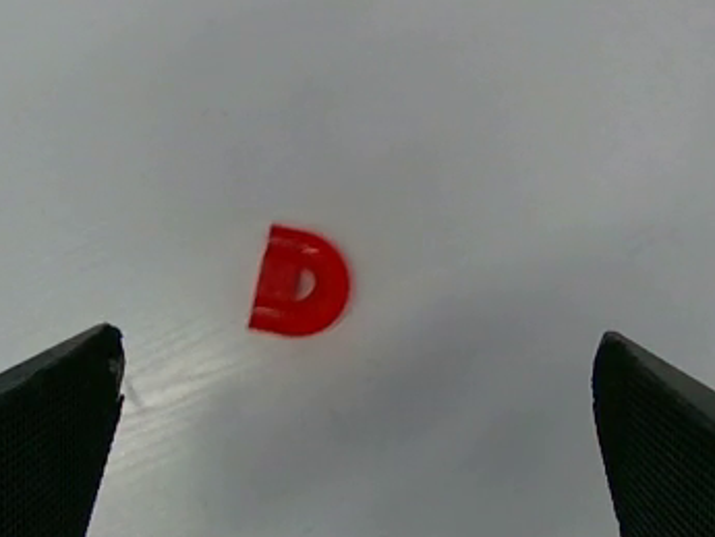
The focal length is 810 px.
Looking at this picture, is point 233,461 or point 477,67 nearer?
point 233,461

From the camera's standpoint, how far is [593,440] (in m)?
0.365

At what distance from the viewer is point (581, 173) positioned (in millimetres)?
383

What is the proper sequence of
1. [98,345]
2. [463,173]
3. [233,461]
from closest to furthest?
1. [98,345]
2. [233,461]
3. [463,173]

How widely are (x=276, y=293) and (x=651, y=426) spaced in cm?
23.9

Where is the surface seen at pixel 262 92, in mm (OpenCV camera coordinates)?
(-43, -81, 371)

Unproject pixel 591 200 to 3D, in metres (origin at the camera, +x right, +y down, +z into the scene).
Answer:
(0.112, -0.033, 0.382)

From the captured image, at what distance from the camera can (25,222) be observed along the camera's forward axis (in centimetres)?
35.2

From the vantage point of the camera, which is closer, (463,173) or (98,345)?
(98,345)

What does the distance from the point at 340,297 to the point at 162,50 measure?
139 mm

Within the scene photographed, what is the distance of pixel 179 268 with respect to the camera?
0.356 metres

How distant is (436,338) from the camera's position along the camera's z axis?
364 mm

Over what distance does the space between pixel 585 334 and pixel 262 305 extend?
14.9cm

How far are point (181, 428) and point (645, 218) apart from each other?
0.234 metres

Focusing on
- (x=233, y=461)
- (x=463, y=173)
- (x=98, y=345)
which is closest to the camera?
(x=98, y=345)

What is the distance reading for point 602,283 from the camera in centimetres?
37.6

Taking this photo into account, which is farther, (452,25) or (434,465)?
(452,25)

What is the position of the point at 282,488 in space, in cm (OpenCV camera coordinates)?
(-3.1, 9.3, 34.8)

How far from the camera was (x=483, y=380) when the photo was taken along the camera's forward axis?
1.194ft

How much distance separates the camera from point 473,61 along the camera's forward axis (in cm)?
38.5

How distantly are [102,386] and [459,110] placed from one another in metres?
0.274

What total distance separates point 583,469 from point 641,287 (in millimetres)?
89

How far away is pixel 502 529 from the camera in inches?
13.99
